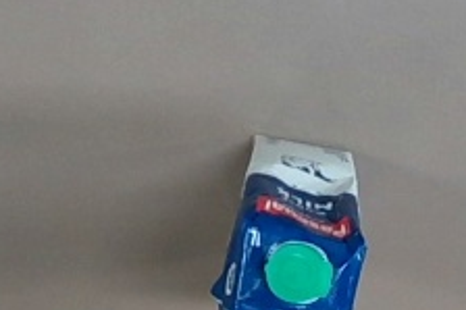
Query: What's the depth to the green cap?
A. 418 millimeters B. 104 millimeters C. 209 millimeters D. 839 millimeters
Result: A
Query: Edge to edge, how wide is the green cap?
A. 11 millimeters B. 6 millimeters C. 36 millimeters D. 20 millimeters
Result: C
